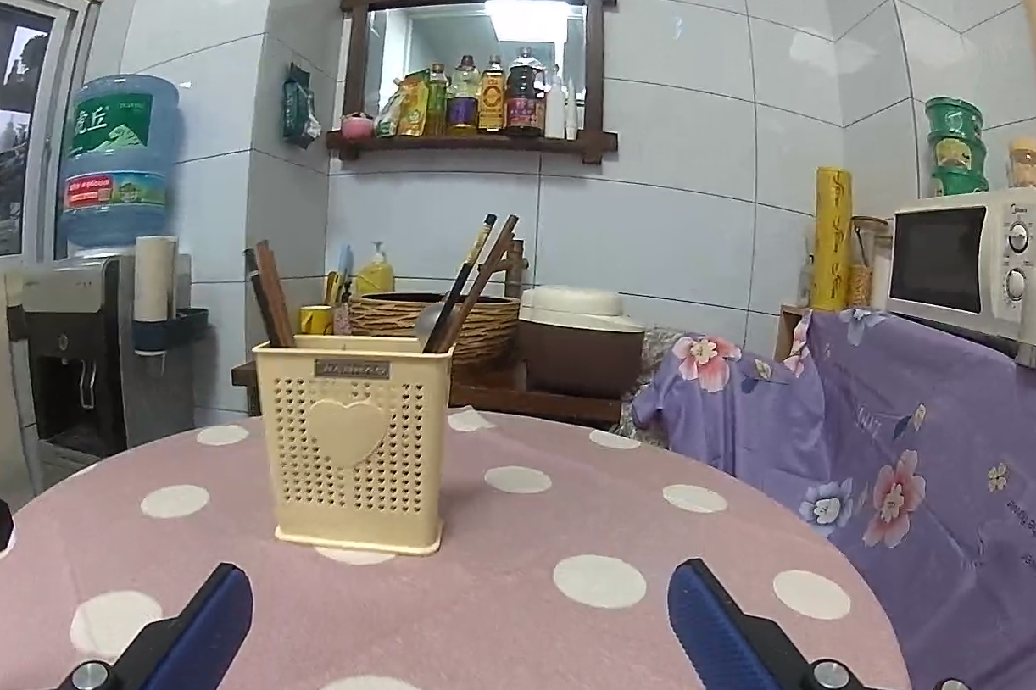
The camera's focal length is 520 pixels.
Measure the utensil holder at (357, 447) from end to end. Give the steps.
Actual size ≈ 16.8 cm
Endpoints: (341, 547), (353, 336)
Apparent size = √((353 − 341)² + (547 − 336)²) = 211 px
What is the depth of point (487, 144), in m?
1.200
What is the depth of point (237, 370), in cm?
103.3
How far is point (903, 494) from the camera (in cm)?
56.6
